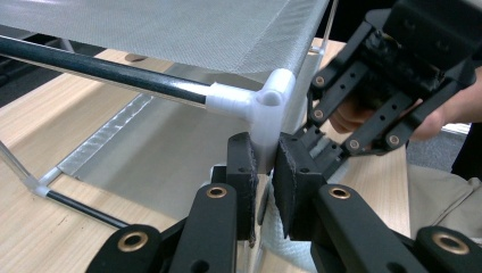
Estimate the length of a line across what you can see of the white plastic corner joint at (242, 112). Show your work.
Physical span ~ 2.8 cm
Edges: (206, 103), (281, 123)
Span in pixels = sqrt((281 - 206)**2 + (123 - 103)**2) = 78 px
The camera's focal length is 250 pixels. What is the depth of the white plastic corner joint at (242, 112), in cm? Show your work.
Distance = focal length * physical span / span in pixels = 250 * 2.8 / 78 = 9.0 cm
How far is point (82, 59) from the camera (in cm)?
9.8
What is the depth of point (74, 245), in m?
0.247
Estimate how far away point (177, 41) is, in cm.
13.1
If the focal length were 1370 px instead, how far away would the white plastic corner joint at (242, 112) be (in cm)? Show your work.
Distance = focal length * physical span / span in pixels = 1370 * 2.8 / 78 = 49.2 cm
